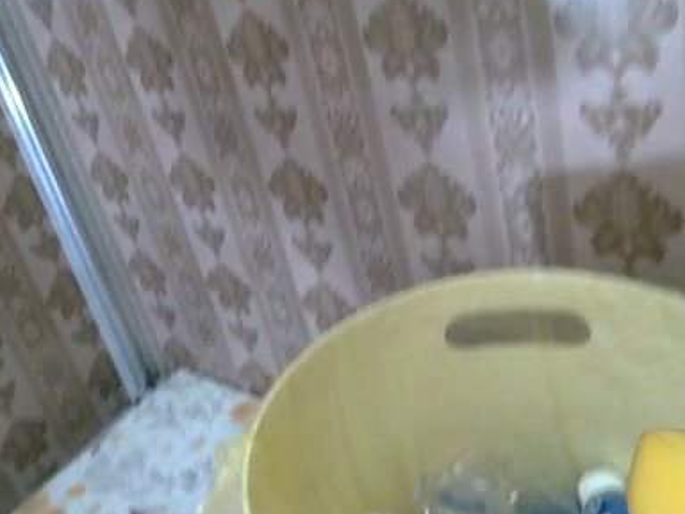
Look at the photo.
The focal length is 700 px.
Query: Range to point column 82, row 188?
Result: 0.837 m
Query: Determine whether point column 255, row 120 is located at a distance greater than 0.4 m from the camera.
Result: Yep
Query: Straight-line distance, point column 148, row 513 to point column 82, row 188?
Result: 0.387 m
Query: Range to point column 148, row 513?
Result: 0.743 m
